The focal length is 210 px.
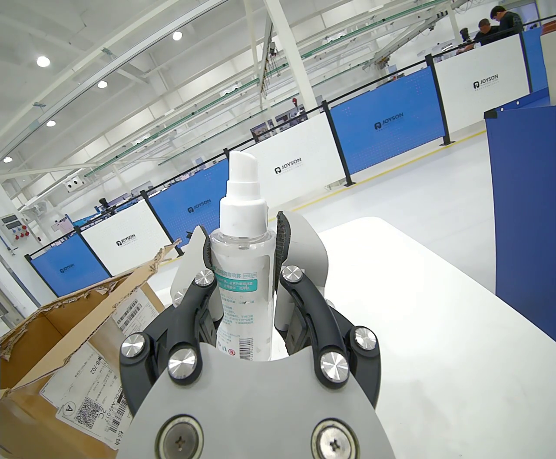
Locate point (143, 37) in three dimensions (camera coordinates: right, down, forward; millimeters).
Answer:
(-2074, -3154, 3358)

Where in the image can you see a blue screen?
(521, 196)

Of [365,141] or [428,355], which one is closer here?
[428,355]

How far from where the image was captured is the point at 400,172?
268.3 centimetres

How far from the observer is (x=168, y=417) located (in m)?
0.049

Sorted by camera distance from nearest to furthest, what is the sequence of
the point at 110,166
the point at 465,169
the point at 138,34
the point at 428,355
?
the point at 428,355
the point at 465,169
the point at 138,34
the point at 110,166

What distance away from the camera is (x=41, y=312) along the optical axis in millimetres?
430

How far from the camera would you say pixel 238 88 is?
4.731 meters

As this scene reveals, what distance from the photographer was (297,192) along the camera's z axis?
3.027m

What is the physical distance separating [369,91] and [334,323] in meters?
3.353

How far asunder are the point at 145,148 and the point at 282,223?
19.867 ft

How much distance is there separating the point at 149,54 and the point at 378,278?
5.517 meters

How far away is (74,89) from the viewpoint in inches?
140.79

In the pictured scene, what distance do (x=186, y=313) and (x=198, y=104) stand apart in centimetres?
581.6

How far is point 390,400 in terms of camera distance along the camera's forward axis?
18.5 centimetres

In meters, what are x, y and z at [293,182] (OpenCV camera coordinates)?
(0.384, -0.565, 2.976)

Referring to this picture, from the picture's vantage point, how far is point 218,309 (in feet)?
0.307

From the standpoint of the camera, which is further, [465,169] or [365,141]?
[365,141]
